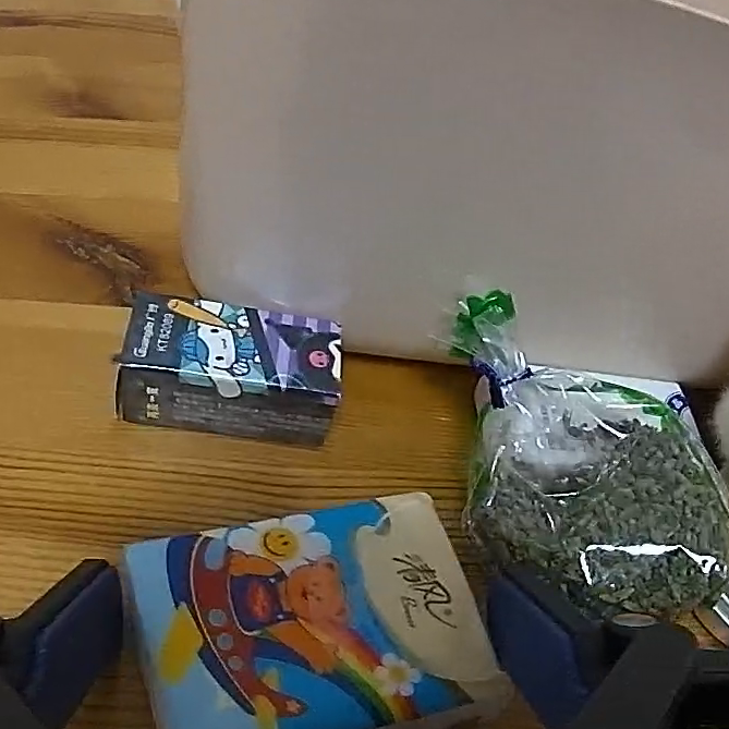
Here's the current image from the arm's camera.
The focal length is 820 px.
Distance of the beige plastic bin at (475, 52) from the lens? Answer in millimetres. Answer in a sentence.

The distance between the lens and the beige plastic bin at (475, 52) is 136 millimetres.

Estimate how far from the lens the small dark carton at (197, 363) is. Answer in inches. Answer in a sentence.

In camera coordinates, the small dark carton at (197, 363) has a depth of 7.1 inches.

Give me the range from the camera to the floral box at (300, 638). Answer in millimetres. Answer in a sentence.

The camera is separated from the floral box at (300, 638) by 135 millimetres.

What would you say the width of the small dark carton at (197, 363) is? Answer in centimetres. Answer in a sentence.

The true width of the small dark carton at (197, 363) is 3.0 centimetres.

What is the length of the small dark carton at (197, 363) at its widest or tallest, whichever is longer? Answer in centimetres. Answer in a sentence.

A ruler laid along the small dark carton at (197, 363) would read about 5.0 centimetres.

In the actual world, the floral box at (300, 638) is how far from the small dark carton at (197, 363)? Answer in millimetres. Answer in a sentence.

The straight-line distance between the floral box at (300, 638) and the small dark carton at (197, 363) is 70 millimetres.

